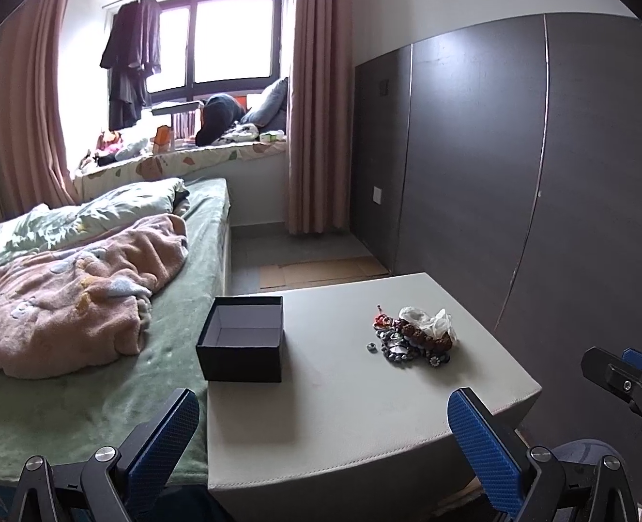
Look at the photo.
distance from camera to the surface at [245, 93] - 239.1 centimeters
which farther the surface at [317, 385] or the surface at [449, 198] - the surface at [449, 198]
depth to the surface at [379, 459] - 24.7 centimeters
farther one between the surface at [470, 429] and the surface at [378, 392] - the surface at [378, 392]
